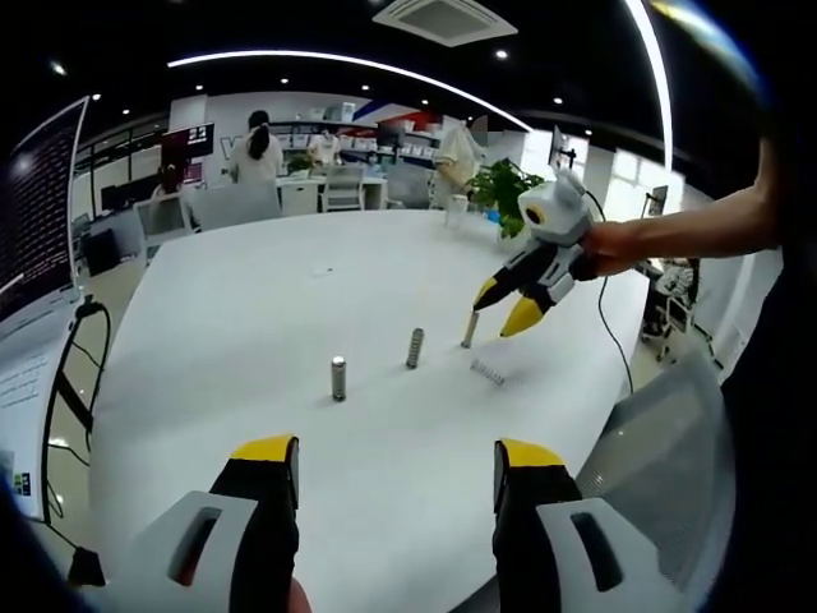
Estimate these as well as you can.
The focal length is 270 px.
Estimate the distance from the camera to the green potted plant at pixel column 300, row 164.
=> 2934 millimeters
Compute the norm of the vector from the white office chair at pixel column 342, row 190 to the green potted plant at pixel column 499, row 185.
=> 2495 millimeters
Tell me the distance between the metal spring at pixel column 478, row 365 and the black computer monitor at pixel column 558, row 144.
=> 2207 millimeters
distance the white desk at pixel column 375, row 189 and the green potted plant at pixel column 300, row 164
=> 1106 millimeters
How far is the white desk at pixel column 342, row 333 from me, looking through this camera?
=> 397 millimeters
